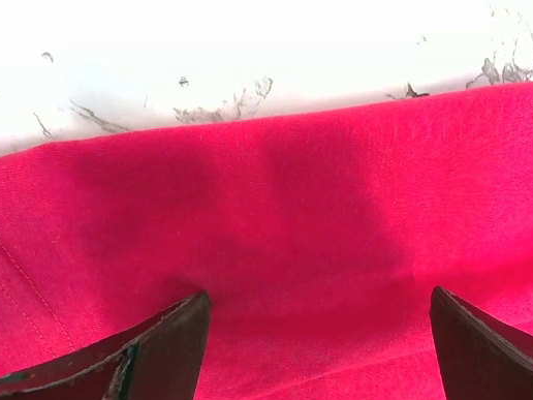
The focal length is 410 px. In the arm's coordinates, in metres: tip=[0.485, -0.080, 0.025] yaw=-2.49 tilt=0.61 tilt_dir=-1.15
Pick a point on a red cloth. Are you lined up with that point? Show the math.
Red cloth: pixel (319, 226)
Going straight down, the gripper lands at: (316, 298)
Gap right in the image ≈ 0.000 m
Gap up in the image ≈ 0.029 m
Image right, in the arm's axes = (cos(yaw), sin(yaw)) = (cos(-2.49), sin(-2.49)) = (-0.795, -0.606)
Image up, in the arm's axes = (-sin(yaw), cos(yaw)) = (0.606, -0.795)
Move = gap right · image right + gap up · image up = 0.000 · (-0.795, -0.606) + 0.029 · (0.606, -0.795) = (0.018, -0.023) m
Target = tip + move = (0.485, -0.080) + (0.018, -0.023) = (0.503, -0.103) m
Distance to move = √(0.018² + (-0.023)²) = 0.029 m
Lined up (within 0.02 m)? 0.029 ≥ 0.02, so no
